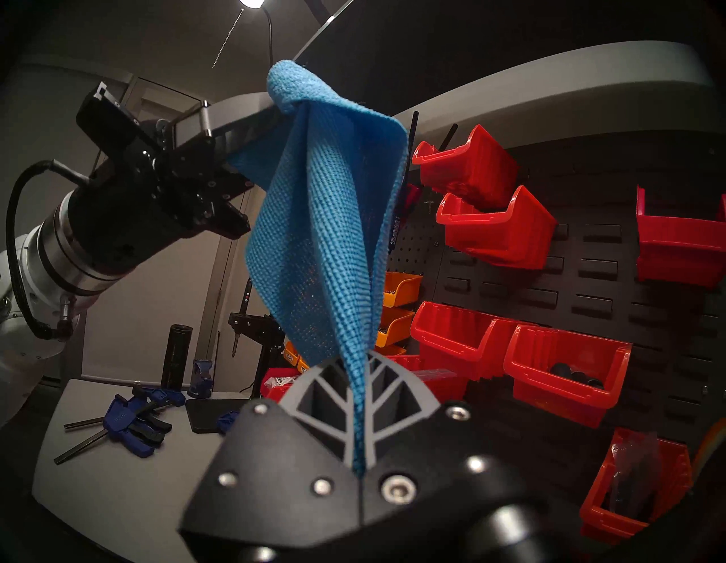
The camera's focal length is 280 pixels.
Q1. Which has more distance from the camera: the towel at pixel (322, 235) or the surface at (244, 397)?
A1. surface at (244, 397)

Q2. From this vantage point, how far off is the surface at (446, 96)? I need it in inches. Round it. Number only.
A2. 30

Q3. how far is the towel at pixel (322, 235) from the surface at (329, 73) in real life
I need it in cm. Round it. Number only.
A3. 68

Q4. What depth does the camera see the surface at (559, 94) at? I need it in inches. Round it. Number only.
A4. 20

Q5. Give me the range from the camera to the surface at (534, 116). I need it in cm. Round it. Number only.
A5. 54

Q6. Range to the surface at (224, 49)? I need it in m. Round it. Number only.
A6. 1.87

